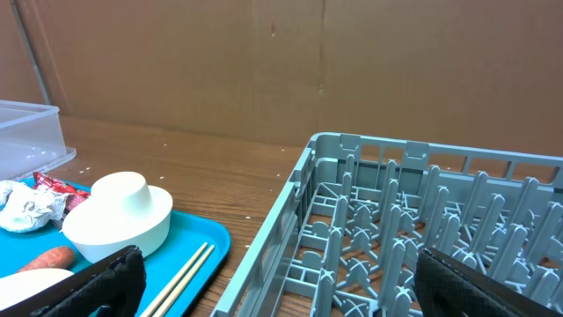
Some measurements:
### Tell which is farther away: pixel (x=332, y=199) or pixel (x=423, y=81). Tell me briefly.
Pixel (x=423, y=81) is deeper.

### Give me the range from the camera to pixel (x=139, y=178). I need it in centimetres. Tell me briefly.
It's roughly 34.3 cm from the lens.

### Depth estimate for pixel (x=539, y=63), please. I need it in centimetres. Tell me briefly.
It's roughly 45.3 cm from the lens.

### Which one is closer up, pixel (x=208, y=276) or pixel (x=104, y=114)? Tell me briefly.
Pretty sure it's pixel (x=208, y=276).

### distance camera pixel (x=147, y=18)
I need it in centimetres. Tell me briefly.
64.0 cm or so.

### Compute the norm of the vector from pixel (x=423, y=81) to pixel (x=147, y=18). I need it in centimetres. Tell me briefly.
roughly 60.0 cm

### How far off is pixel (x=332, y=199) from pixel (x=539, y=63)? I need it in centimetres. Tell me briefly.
Around 40.0 cm.

